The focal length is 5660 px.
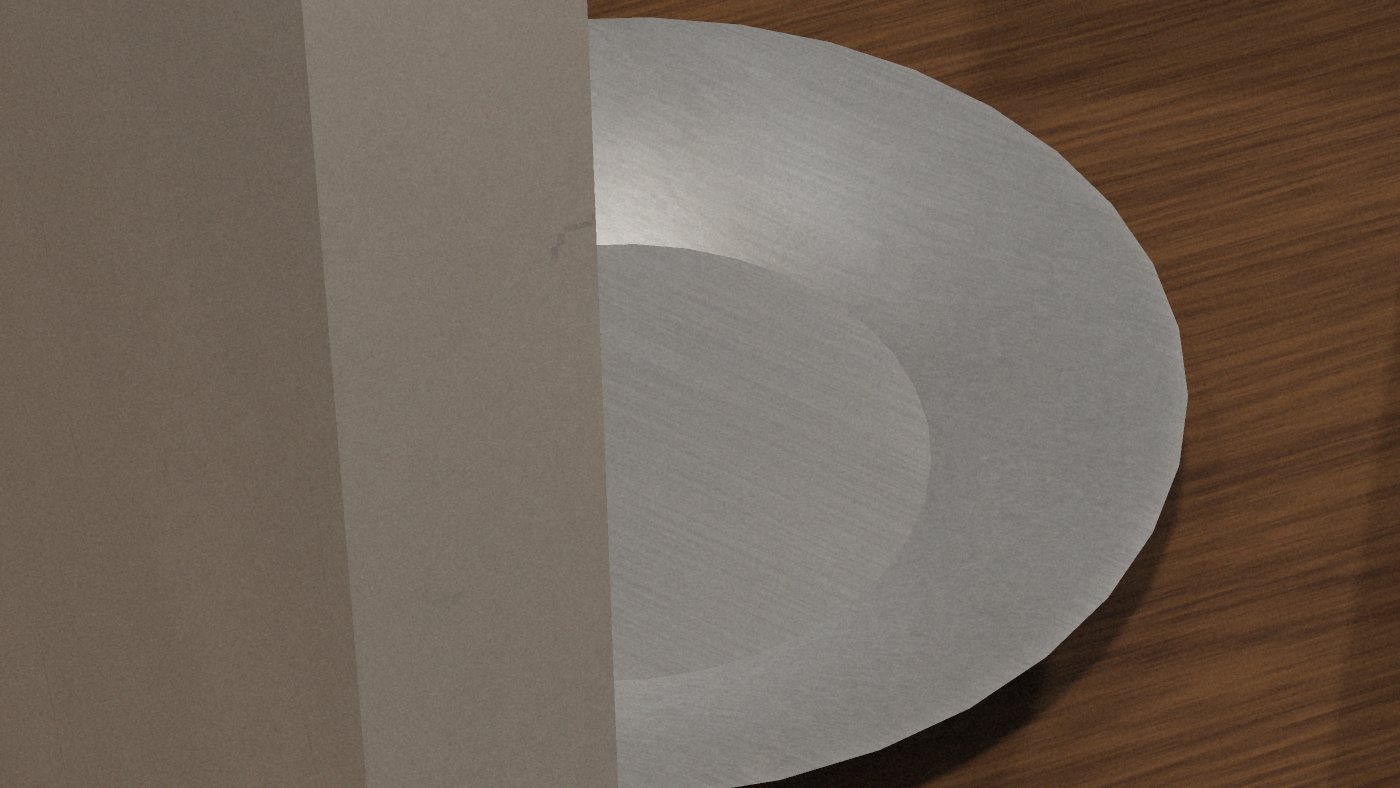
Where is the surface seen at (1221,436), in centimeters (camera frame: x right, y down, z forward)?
(6.8, 0.6, 73.7)

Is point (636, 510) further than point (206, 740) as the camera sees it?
Yes

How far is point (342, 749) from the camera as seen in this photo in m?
0.432

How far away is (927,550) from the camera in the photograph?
71.4 centimetres

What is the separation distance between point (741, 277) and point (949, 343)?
32mm

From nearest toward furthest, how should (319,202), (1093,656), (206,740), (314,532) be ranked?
(319,202)
(314,532)
(206,740)
(1093,656)

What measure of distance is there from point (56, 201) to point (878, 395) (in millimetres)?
259

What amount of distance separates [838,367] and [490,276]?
347 millimetres

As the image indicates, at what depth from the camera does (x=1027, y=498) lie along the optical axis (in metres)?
0.713

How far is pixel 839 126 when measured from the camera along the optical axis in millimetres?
763

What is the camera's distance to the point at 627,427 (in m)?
0.735

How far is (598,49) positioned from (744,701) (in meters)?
0.121

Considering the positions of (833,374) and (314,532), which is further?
(833,374)

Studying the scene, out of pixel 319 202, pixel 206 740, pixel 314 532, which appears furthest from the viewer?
pixel 206 740

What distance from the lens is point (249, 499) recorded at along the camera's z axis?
441 millimetres

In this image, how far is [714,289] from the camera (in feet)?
2.474

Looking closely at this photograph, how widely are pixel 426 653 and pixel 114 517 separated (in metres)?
0.094

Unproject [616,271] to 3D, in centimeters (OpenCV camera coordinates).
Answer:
(-1.1, -1.6, 75.7)

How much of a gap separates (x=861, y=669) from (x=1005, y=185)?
89 millimetres

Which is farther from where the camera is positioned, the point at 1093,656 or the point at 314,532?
the point at 1093,656

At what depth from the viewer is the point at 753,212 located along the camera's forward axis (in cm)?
76.0

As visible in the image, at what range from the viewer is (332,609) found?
0.421 meters

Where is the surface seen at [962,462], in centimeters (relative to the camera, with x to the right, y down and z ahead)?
(3.4, 0.9, 72.5)
